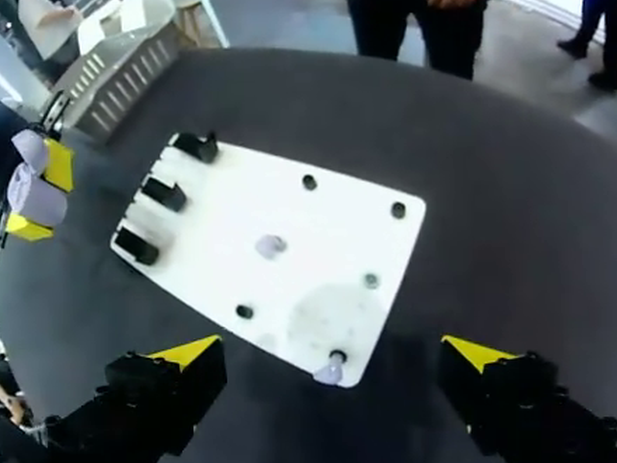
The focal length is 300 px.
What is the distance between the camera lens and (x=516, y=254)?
0.195 metres

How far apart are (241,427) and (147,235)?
0.210m

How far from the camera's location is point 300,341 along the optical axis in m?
0.209

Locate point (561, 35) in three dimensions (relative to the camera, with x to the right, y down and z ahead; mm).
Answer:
(1742, -1466, 1174)

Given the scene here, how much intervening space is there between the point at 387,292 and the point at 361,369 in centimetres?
6.0

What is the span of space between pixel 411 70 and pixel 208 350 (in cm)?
34.3

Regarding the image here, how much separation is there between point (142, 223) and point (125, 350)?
13.6cm

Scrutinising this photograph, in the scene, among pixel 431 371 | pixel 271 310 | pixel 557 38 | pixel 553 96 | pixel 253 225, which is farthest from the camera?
pixel 557 38

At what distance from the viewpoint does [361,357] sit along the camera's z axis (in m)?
0.196

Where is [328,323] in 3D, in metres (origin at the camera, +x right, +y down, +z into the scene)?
(0.014, 0.067, 0.210)

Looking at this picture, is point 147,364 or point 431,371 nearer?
point 147,364

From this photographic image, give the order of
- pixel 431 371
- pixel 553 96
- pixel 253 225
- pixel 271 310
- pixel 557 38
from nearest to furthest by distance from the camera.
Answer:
1. pixel 431 371
2. pixel 271 310
3. pixel 253 225
4. pixel 553 96
5. pixel 557 38

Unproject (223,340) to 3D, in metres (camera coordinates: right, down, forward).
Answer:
(-0.072, 0.089, 0.229)

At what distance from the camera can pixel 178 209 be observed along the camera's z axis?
27.9 cm

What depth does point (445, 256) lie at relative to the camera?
0.212m

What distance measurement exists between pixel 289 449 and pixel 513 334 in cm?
19.4

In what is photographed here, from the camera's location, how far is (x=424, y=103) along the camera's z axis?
0.898ft

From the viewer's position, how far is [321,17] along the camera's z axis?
1575 millimetres

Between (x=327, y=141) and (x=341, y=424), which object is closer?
(x=341, y=424)

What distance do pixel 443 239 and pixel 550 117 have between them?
8.34 inches

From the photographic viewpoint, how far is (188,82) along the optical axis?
0.386 m

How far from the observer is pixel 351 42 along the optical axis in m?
1.377

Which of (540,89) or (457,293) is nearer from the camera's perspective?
(457,293)
